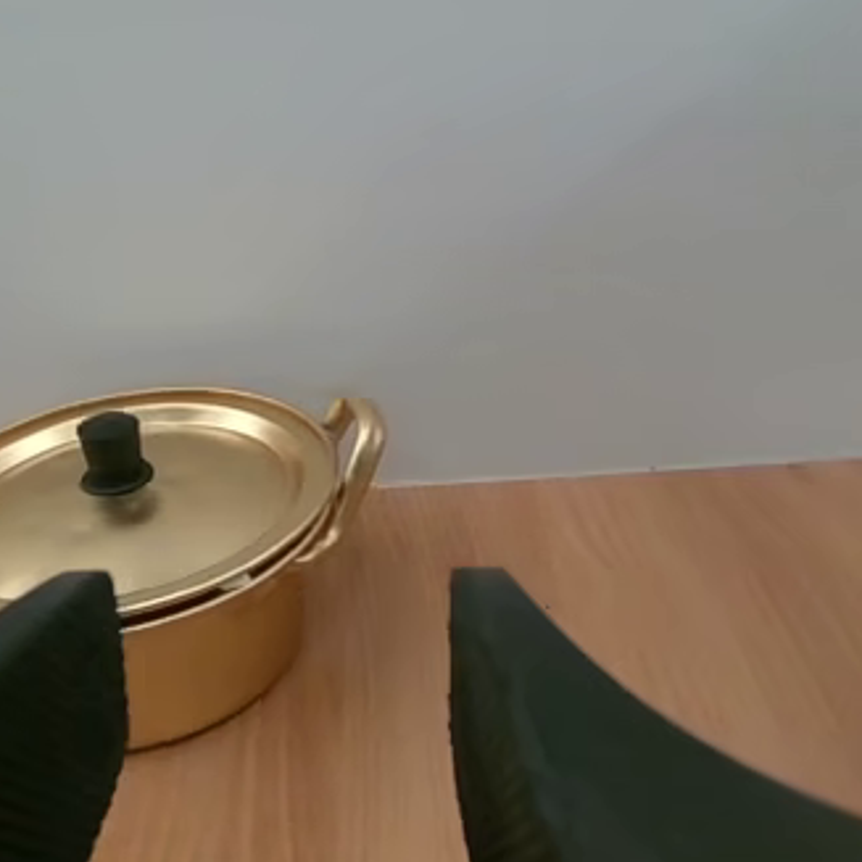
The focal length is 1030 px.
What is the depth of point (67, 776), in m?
0.102
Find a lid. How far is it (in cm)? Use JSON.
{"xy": [162, 488], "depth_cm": 38.8}
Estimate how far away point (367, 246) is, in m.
0.475
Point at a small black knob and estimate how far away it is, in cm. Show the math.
Pixel: (109, 436)
Opposite edges: (111, 412), (118, 493)
Apparent size = √((118 - 111)² + (493 - 412)²) = 81 px
Real size ≈ 3.0 cm
Depth = focal length × real size / apparent size = 1030 × 3.0 / 81 = 38.1 cm
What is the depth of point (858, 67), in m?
0.447
